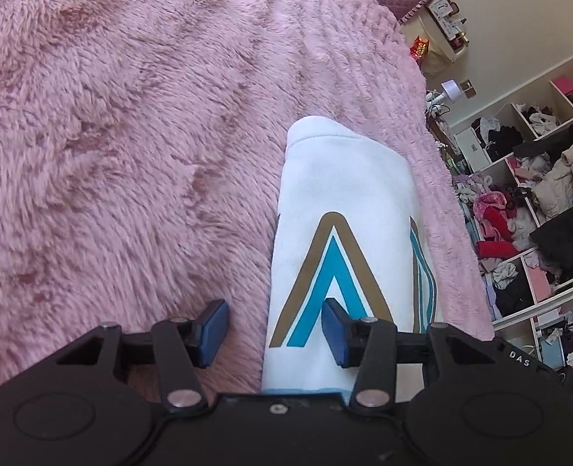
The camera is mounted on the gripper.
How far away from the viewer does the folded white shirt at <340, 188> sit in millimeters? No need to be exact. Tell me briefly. 199 millimetres or so.
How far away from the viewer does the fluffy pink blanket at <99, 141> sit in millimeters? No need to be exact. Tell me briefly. 128 millimetres or so.
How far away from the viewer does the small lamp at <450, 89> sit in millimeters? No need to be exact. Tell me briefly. 1256 millimetres or so.
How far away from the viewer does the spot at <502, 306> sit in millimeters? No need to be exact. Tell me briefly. 1631 millimetres or so.
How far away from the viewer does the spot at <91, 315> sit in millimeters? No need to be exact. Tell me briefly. 102 millimetres or so.
